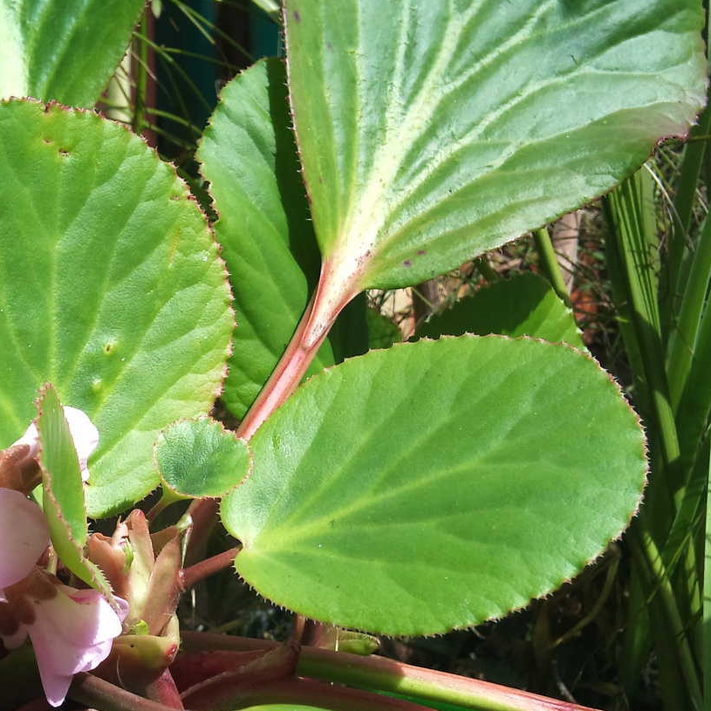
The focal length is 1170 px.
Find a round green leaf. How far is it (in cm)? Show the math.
Position in the image: (436, 482)
Edge pixels: (237, 536), (640, 430)
Size in pixels = sqrt((640 - 237)^2 + (536 - 430)^2) = 417 px
Physical size: about 10.8 cm
Depth = focal length * physical size / size in pixels = 1170 * 10.8 / 417 = 30.3 cm
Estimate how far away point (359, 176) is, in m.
0.383
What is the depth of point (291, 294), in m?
0.391
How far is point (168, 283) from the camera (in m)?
0.336
